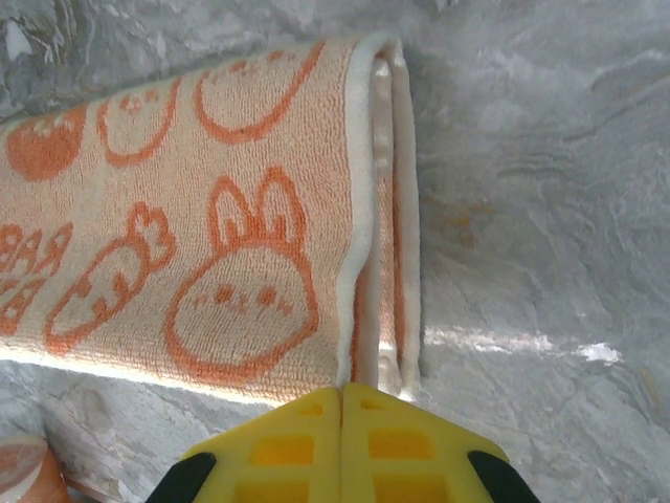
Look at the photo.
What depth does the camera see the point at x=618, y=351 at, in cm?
It's 11.8 cm away.
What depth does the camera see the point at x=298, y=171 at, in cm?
It's 11.5 cm away.
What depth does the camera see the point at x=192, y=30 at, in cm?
It's 15.8 cm away.
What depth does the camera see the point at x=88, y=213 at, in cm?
It's 16.2 cm away.
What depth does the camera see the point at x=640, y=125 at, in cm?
It's 10.3 cm away.
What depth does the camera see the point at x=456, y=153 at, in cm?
It's 12.5 cm away.
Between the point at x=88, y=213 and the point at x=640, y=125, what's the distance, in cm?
Close to 18.7 cm.
